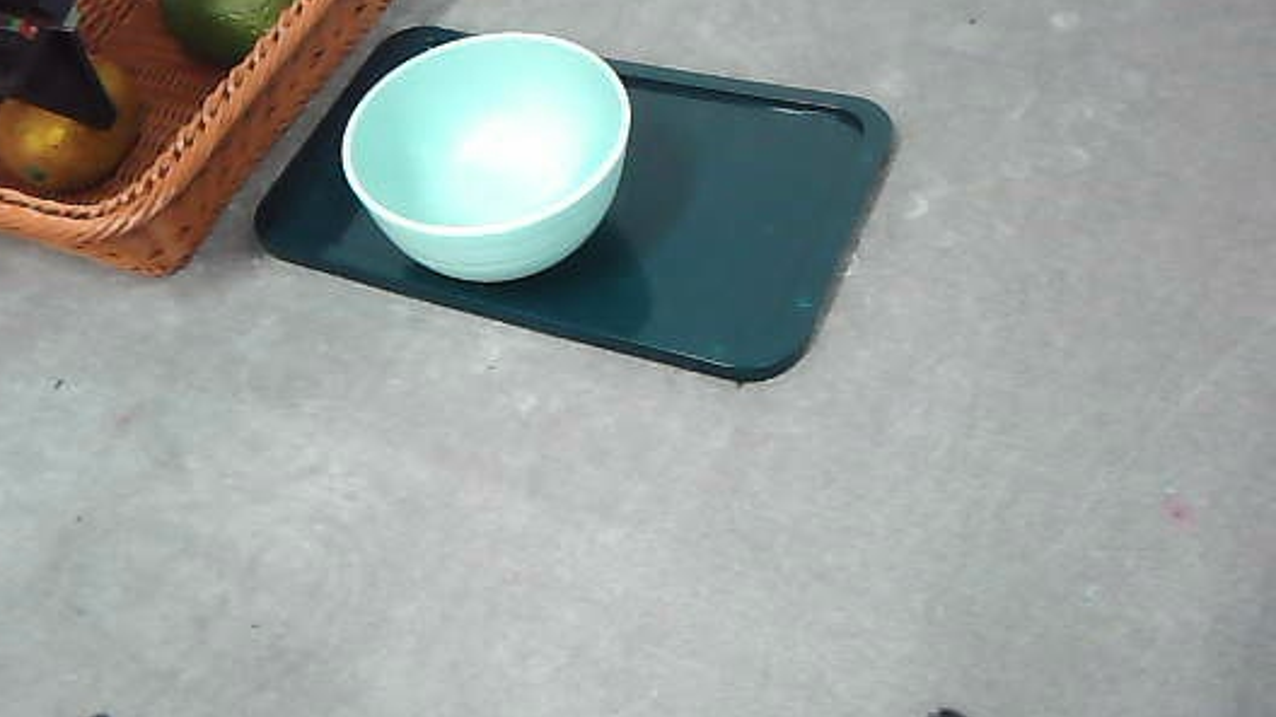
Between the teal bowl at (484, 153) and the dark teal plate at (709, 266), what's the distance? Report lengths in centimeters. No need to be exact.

Roughly 12 centimeters.

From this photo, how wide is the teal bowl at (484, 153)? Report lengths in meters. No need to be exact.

Roughly 0.12 meters.

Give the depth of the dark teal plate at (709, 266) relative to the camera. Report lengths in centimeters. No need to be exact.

Roughly 47 centimeters.

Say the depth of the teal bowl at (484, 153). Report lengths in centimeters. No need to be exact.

Roughly 50 centimeters.

